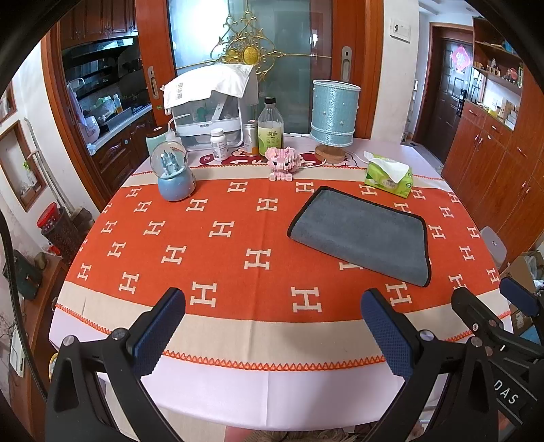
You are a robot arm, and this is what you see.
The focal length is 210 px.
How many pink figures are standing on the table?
There is one pink figure on the table.
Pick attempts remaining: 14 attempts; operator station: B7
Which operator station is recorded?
The recorded operator station is B7.
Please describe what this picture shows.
The picture shows black gripper fingers reaching towards a table with a patterned cloth, on which various household items are placed, in a room with dark wooden furnishings.
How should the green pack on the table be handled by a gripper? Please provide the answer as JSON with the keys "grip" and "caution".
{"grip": "Grasp the pack gently by its opposite sides.", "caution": "Avoid squeezing it hard, as it appears soft and could be crushed."}
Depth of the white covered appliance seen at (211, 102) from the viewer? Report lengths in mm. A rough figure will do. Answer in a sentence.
It's about 578 mm away.
